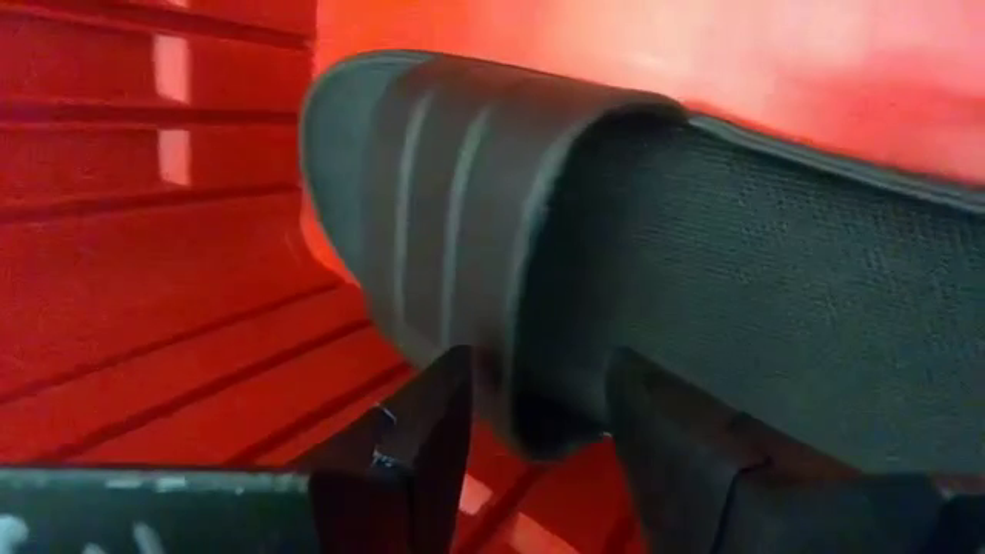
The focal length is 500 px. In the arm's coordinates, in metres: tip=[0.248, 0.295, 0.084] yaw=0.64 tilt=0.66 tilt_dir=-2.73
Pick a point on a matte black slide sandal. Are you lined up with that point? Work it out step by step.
Matte black slide sandal: at (647, 263)
Where the gripper would land if it went straight down: (599, 336)
Gap right in the picture: about 0.009 m
Gap up in the picture: about 0.019 m
Picture right, in the arm's axes = (cos(yaw), sin(yaw)) = (cos(0.64), sin(0.64)) = (0.802, 0.597)
Picture up, in the arm's axes = (-sin(yaw), cos(yaw)) = (-0.597, 0.802)
Move = gap right * picture right + gap up * picture up = 0.009 * (0.802, 0.597) + 0.019 * (-0.597, 0.802) = (-0.004, 0.021) m
Goal = tip + move = (0.248, 0.295) + (-0.004, 0.021) = (0.244, 0.316) m
Length of the move = sqrt((-0.004)^2 + 0.021^2) = 0.021 m
Lined up (within 0.02 m)? 0.021 >= 0.02, so no
